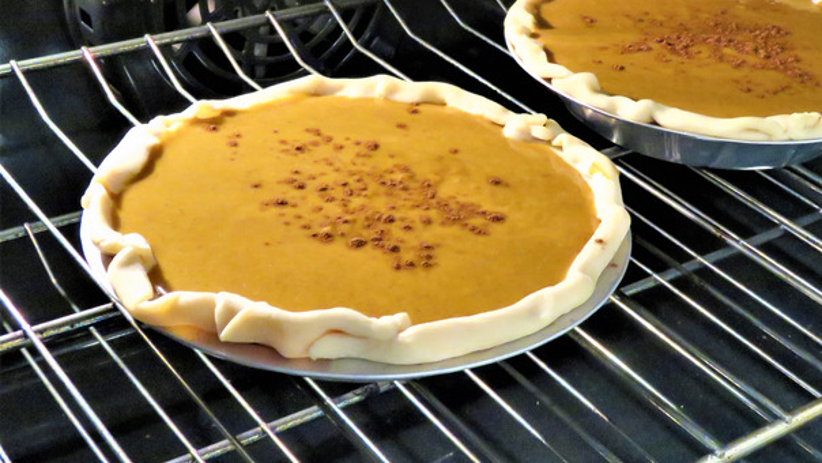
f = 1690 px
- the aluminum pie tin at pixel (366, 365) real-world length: 21 cm
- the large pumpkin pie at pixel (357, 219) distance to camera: 80 cm
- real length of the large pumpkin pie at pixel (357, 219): 25 cm
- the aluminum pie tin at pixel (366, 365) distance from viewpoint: 72 cm
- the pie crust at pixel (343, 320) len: 23 cm
